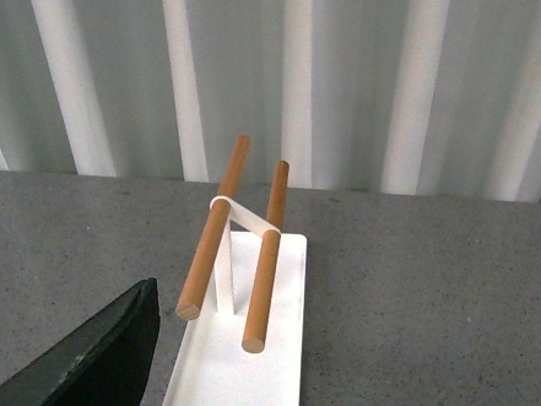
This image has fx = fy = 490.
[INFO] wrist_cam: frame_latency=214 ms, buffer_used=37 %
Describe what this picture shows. Two brown, wood-like rods rest on a white stand with a flat white base, on a speckled grey surface in front of a pale pleated backdrop, with a dark shape at the lower left edge.
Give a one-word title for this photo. Rods
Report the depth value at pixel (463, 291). Somewhere near 52 cm.
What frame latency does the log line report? 214 ms
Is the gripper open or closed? It isn't clear, because only one dark piece that may be a finger is in view.
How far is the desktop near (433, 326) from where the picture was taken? Somewhere near 47 cm.
